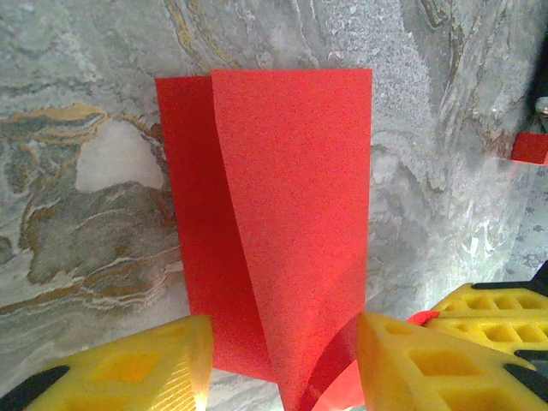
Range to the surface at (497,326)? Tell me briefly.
Maybe 5.9in.
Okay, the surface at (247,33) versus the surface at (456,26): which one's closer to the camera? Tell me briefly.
It looks like the surface at (247,33) is nearer.
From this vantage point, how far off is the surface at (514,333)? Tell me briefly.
Close to 5.7in.
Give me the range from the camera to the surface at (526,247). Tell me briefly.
I'd say 22.9in.
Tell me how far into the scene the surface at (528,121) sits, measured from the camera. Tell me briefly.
14.5in.
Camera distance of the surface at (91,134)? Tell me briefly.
Around 3.0in.
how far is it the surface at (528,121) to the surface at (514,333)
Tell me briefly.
approx 12.6in
